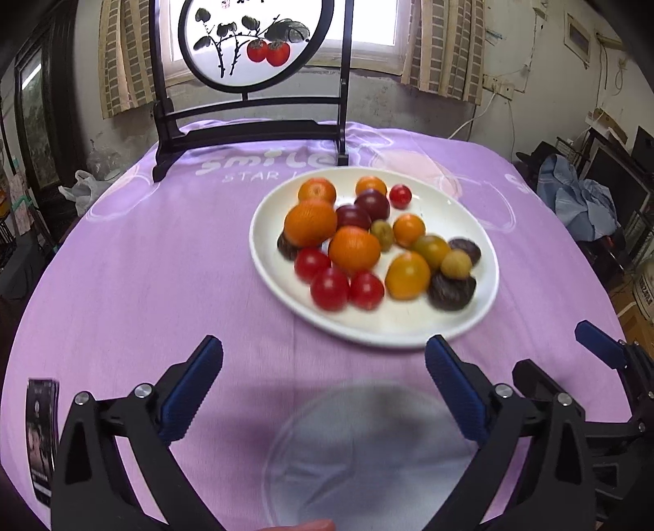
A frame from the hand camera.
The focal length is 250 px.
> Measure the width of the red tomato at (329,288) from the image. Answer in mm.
29 millimetres
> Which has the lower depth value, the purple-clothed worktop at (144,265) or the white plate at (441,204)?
the purple-clothed worktop
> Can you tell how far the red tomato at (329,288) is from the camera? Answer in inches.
7.2 inches
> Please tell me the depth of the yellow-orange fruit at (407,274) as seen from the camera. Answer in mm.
192 millimetres
